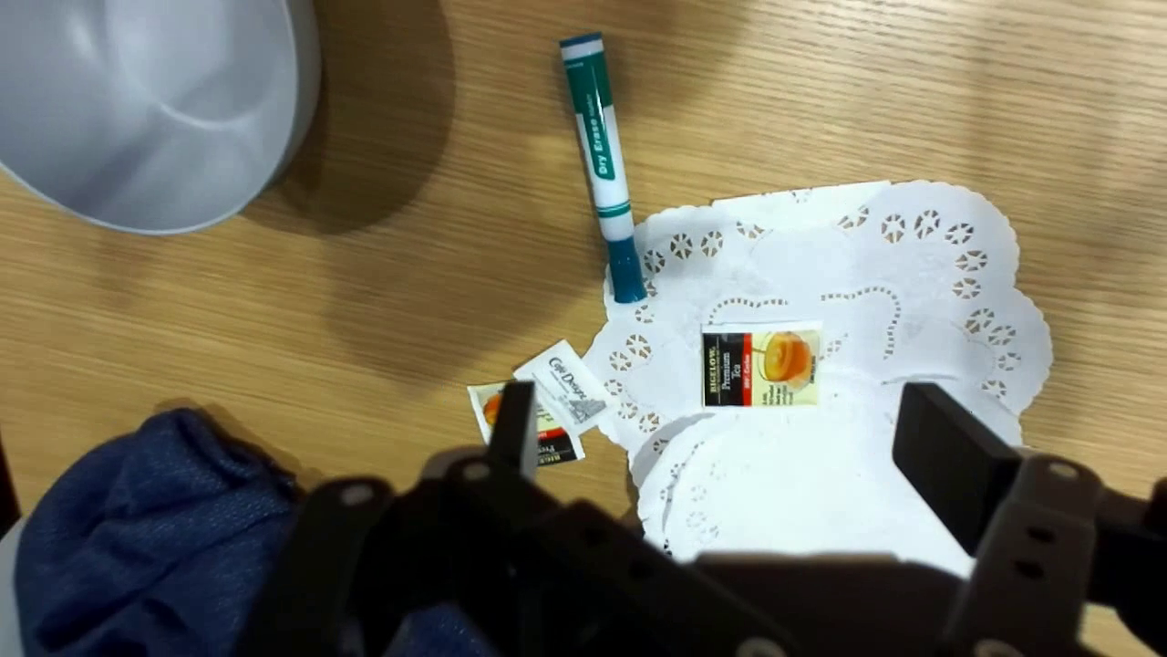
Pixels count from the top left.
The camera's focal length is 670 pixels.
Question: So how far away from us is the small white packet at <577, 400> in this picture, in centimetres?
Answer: 40.5 cm

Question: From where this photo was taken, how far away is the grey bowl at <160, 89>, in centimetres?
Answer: 34.5 cm

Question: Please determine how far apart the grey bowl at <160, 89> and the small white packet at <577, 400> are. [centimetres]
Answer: 27.8 cm

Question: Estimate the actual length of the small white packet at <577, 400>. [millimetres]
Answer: 57 mm

